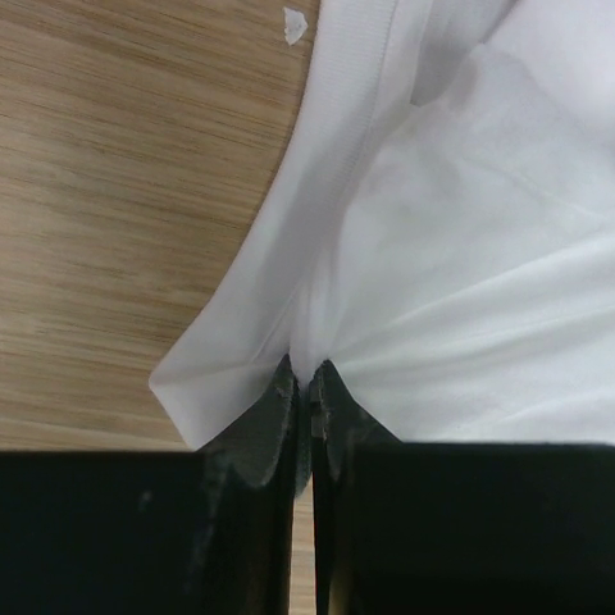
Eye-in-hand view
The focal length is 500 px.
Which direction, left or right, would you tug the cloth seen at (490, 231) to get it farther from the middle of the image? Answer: Right.
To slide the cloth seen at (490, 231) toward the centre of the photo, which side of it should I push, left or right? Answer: Right.
